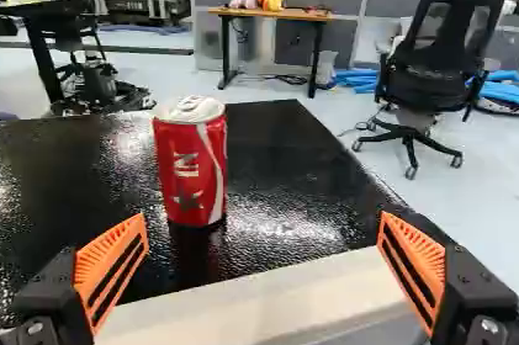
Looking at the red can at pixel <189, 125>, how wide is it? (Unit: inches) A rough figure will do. 2 in
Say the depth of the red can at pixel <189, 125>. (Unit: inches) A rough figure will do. 8 in
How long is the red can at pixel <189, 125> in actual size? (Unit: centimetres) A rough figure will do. 11 cm
